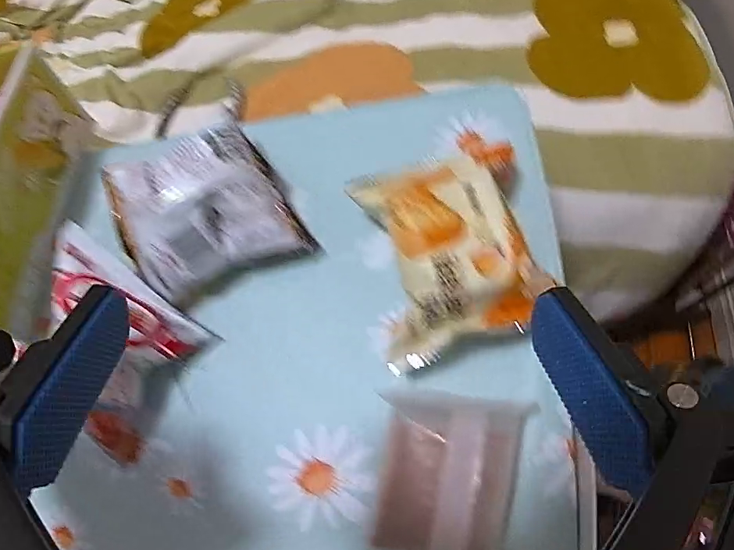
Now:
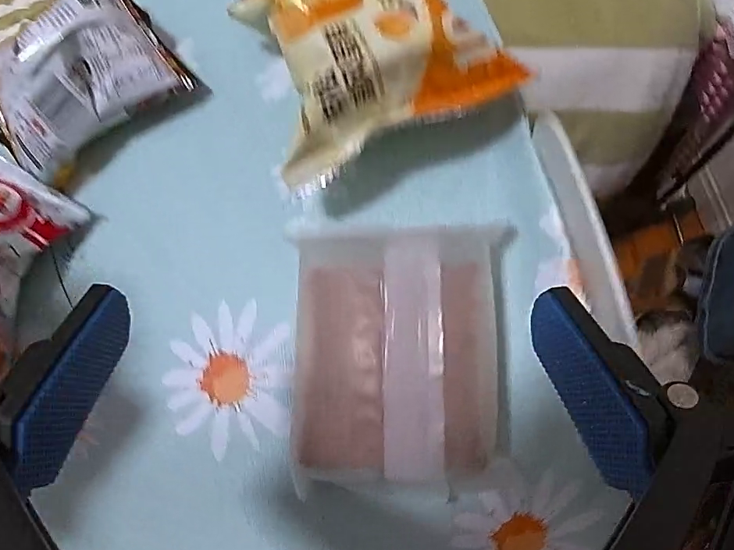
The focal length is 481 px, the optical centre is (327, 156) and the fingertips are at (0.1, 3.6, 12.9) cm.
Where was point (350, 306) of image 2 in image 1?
[421, 448]
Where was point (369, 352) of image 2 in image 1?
[430, 481]
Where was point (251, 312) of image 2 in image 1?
[343, 434]
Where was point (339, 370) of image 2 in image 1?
[408, 488]
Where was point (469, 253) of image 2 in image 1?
[505, 425]
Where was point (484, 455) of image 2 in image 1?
out of view
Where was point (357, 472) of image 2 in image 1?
out of view
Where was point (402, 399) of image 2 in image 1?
[447, 514]
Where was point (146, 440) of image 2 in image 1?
[245, 512]
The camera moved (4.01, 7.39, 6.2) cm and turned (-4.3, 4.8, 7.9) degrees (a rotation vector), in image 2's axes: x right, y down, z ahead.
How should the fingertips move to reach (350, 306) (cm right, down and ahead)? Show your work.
Same point in image 1: (421, 448)
Lens distortion: too large to triangulate
Depth ~ 14.6 cm
Right of the camera = (x - centre x) * depth / focal length = (350 - 327) * 14.6 / 481 = 0.7 cm
Down from the camera = (y - centre y) * depth / focal length = (306 - 156) * 14.6 / 481 = 4.6 cm
Offset = (right, down, depth) - fingertips = (0.7, 4.6, 14.6) - (0.1, 3.6, 12.9) = (0.6, 1.0, 1.7) cm
Between the fingers? maybe
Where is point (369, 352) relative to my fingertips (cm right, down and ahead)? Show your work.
Same point in image 1: (430, 481)
Lens distortion: too large to triangulate
Depth ~ 13.7 cm
Right of the camera ~ 1.3 cm
Down from the camera ~ 6.0 cm
Offset = (right, down, depth) - fingertips = (1.3, 6.0, 13.7) - (0.1, 3.6, 12.9) = (1.2, 2.4, 0.8) cm
Between the fingers? no
